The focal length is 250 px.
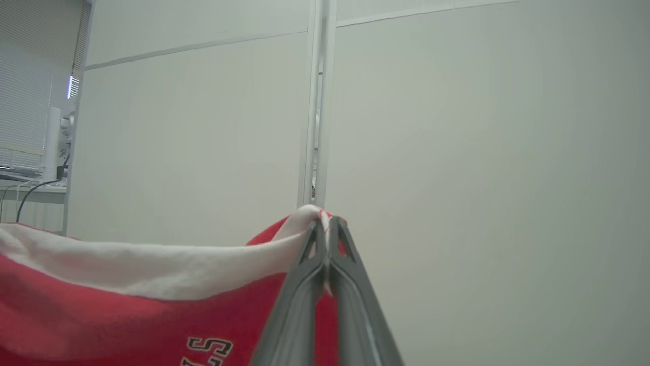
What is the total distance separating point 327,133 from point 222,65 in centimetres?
39.7

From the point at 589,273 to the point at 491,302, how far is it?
201 mm

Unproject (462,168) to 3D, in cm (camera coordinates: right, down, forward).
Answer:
(31.6, -8.0, 57.4)

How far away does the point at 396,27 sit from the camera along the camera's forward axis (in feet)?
2.04

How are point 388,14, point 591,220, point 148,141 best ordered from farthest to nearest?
point 148,141 > point 388,14 > point 591,220

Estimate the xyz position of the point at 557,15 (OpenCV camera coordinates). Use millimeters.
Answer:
(505, -407, 512)

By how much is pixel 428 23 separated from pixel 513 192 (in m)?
0.45

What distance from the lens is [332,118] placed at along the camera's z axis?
663mm

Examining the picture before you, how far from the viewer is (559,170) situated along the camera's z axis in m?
0.51

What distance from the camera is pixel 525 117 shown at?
533mm

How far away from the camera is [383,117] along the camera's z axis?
62.7 cm

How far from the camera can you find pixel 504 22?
1.795 feet

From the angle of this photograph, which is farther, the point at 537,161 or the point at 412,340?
the point at 412,340

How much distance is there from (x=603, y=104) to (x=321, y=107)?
2.011ft

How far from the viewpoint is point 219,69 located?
2.455 feet

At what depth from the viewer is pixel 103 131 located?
852mm

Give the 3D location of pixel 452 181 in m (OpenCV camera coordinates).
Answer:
(0.296, -0.050, 0.580)

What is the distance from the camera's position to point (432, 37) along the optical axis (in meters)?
0.60

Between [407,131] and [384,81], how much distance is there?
0.14m

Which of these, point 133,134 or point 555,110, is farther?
point 133,134

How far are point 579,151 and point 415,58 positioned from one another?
408 millimetres

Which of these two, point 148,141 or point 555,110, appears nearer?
point 555,110

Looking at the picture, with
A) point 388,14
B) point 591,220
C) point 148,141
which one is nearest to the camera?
point 591,220
